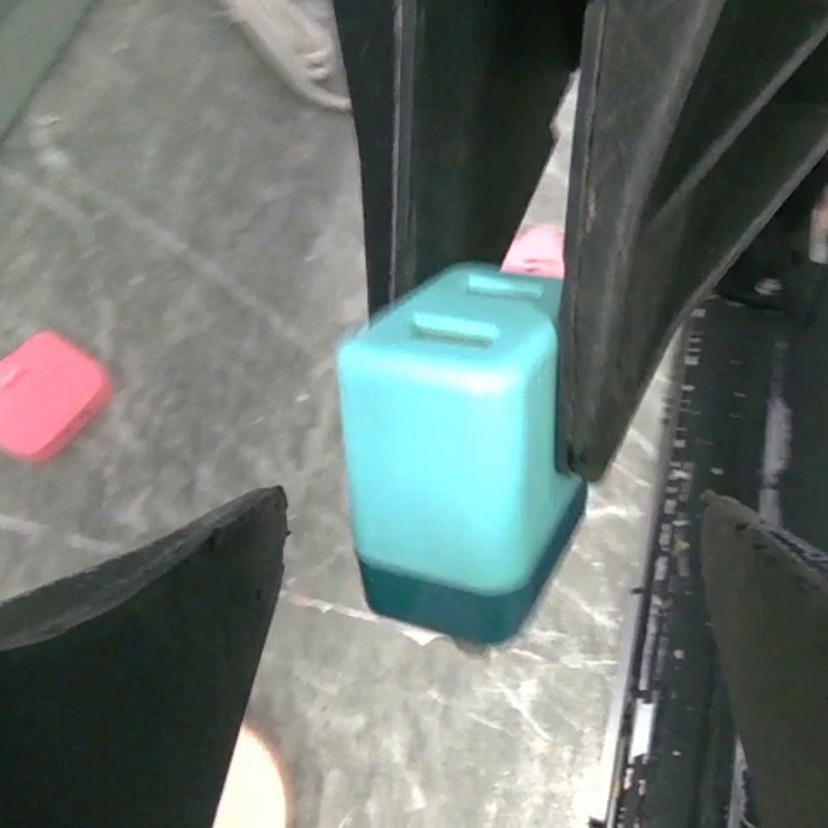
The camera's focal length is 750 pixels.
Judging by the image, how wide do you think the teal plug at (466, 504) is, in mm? About 28 mm across.
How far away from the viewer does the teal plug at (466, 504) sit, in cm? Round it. Somewhere near 10 cm.
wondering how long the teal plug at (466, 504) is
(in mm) Looks like 54 mm.
